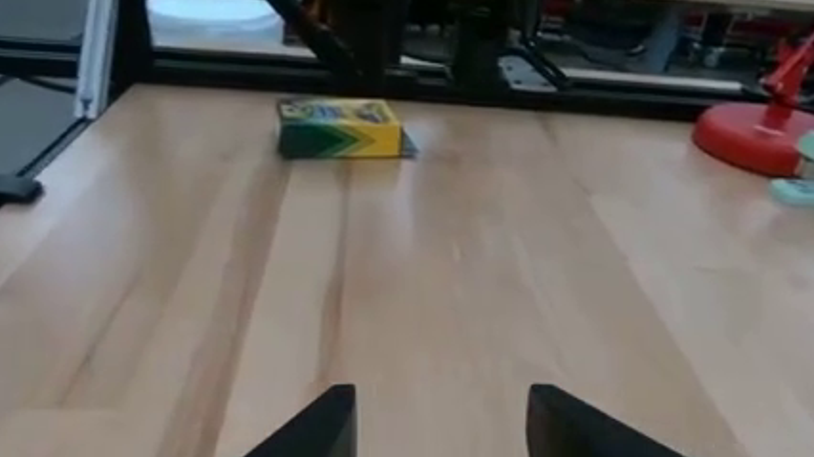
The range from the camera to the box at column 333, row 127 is 501 mm.
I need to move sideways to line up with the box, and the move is 52 mm left.
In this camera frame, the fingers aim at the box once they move up.
